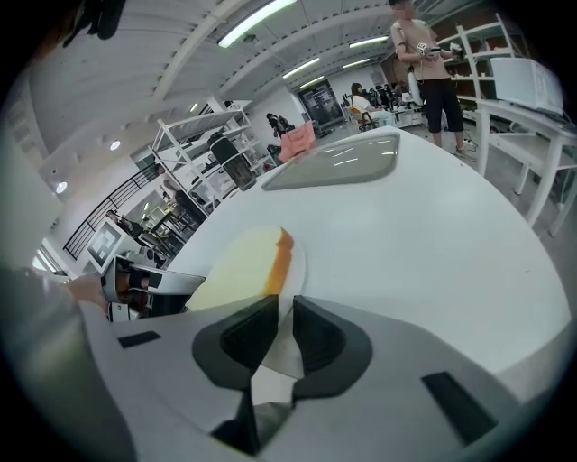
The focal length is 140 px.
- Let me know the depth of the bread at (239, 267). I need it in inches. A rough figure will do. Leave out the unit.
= 5
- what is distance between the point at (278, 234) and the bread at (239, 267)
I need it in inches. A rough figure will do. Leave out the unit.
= 2
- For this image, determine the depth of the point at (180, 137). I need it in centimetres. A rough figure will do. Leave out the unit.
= 173
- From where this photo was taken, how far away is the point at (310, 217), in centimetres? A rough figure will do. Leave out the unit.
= 20
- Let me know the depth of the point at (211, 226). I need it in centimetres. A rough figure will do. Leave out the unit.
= 46
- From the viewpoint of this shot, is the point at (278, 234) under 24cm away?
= yes
